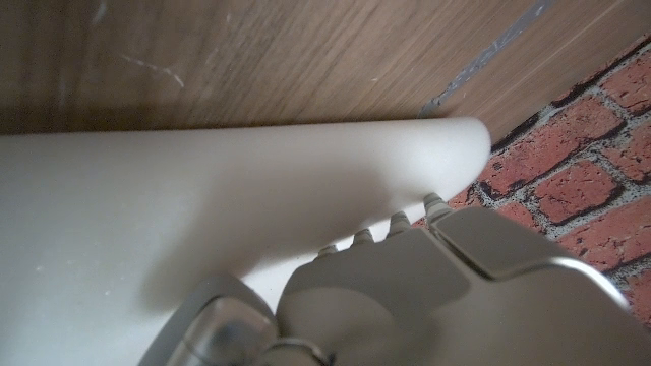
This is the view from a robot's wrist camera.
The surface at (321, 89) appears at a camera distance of 9.7 cm.
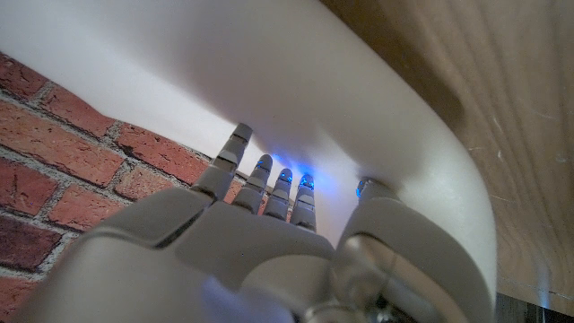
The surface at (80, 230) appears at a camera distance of 33.8 cm.
